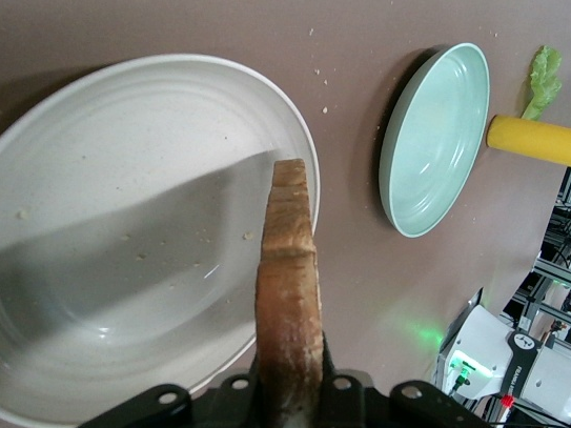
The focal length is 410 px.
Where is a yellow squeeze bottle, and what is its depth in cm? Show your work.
Pixel: (545, 140)
Edges: (560, 164), (567, 128)
Span in pixels = sqrt((567 - 560)**2 + (164 - 128)**2) = 37 px
Real span ~ 4.9 cm
Depth = focal length * real span / span in pixels = 410 * 4.9 / 37 = 54.3 cm
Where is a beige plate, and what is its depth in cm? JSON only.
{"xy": [107, 204], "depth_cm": 19.9}
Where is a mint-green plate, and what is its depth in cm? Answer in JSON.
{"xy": [434, 140], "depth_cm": 44.7}
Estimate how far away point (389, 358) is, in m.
0.592
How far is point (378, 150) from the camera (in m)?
0.376
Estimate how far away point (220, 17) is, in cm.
21.3
